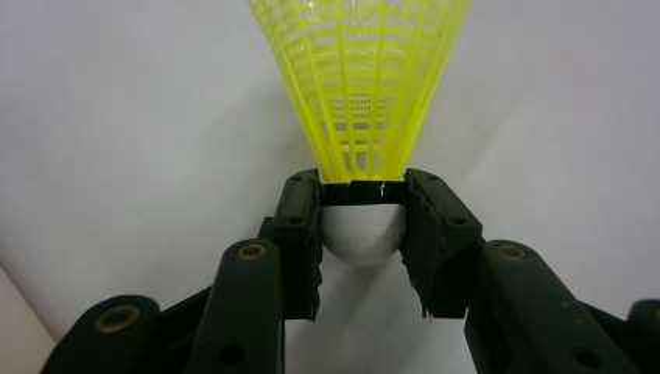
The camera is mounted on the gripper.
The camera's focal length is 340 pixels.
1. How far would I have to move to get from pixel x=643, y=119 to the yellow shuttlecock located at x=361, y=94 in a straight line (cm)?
12.5
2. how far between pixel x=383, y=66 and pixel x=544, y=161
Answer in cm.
8.8
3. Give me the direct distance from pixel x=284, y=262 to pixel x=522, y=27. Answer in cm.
15.1
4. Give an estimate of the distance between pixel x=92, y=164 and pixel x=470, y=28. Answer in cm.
18.1
